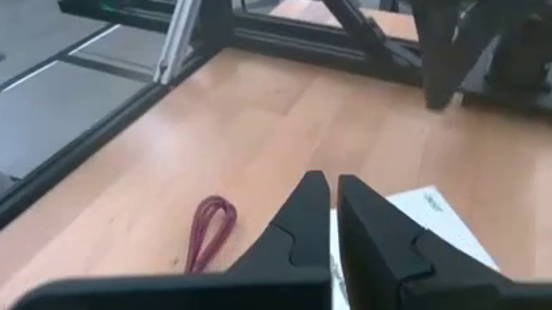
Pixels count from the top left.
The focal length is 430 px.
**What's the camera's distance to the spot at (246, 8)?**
roughly 56.6 centimetres

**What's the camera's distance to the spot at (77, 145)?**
roughly 40.7 centimetres

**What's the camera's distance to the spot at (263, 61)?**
roughly 52.8 centimetres

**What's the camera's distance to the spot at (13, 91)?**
roughly 205.6 centimetres

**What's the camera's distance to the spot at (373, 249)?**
roughly 7.3 centimetres

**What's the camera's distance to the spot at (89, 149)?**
roughly 40.7 centimetres

